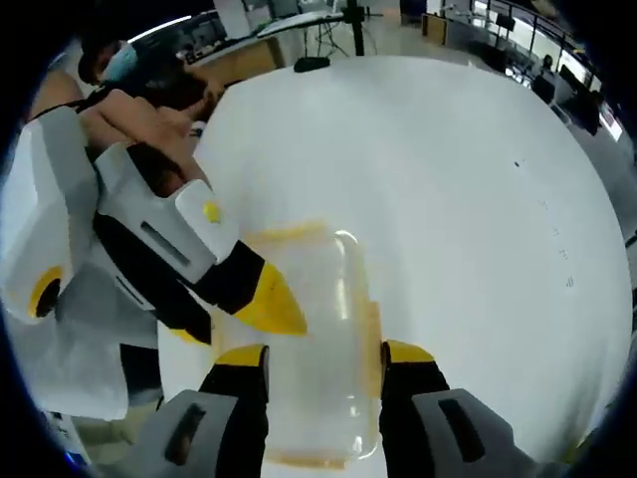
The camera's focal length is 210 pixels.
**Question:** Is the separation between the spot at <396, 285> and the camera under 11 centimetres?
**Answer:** No.

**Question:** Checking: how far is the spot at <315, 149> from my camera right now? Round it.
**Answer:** The camera is 28 centimetres from the spot at <315, 149>.

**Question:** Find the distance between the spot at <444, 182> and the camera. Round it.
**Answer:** It's 23 centimetres away.

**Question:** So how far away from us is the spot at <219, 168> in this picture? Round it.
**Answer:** Close to 31 centimetres.

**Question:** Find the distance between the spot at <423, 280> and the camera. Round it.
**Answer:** About 19 centimetres.

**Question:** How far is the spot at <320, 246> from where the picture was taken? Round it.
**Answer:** Approximately 22 centimetres.

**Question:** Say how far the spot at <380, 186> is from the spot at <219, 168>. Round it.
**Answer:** Roughly 26 centimetres in a straight line.

